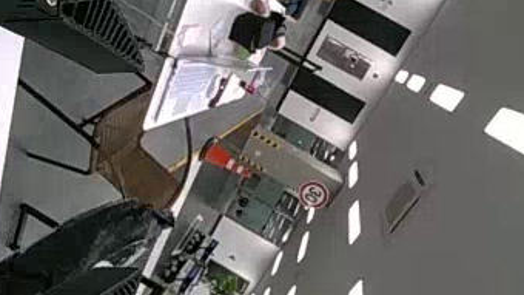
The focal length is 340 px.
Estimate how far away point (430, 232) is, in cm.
317.0
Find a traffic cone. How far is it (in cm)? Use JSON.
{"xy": [225, 156], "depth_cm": 499.6}
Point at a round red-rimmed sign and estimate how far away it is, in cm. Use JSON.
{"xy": [313, 195], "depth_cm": 525.5}
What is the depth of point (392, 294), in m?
3.23
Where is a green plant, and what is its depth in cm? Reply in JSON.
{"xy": [224, 284], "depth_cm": 956.1}
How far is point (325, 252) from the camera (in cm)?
614.1
